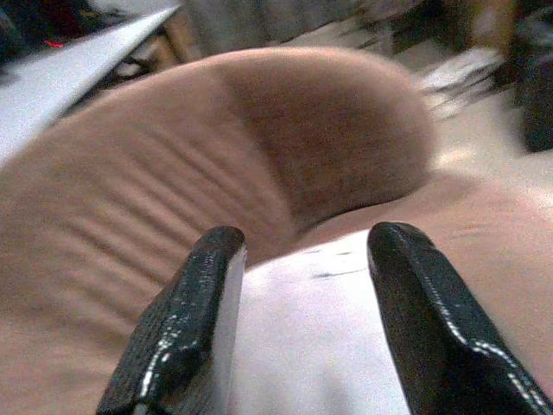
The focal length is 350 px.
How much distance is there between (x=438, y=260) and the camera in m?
0.07

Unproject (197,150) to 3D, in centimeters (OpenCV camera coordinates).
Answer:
(-12.3, -8.5, 53.2)

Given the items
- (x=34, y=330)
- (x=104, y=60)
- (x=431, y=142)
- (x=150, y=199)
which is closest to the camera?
(x=34, y=330)

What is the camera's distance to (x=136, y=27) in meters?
1.01

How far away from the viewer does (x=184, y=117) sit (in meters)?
0.53

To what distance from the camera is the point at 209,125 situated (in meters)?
0.55

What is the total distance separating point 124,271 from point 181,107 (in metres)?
0.26

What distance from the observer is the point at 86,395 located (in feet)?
1.18

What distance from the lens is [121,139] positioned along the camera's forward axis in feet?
1.62

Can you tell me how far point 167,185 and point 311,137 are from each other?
0.24 m

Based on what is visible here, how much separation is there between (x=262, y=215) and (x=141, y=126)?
22.8 centimetres

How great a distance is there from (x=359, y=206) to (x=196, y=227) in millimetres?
299

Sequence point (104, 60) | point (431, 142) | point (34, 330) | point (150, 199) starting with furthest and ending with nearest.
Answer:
point (104, 60) → point (431, 142) → point (150, 199) → point (34, 330)

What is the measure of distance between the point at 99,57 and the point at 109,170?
542 millimetres

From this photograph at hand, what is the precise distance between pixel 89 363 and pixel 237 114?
38.7cm

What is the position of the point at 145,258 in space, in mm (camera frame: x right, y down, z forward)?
(-173, 66, 458)

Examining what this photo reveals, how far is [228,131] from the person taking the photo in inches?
21.79

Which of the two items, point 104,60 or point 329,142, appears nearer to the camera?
point 329,142

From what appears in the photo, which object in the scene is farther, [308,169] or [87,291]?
[308,169]

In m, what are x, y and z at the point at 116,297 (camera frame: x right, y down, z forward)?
(-0.195, 0.109, 0.423)

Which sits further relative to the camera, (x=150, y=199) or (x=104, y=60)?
(x=104, y=60)

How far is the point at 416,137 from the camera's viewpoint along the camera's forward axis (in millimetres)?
579

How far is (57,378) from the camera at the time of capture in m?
0.35
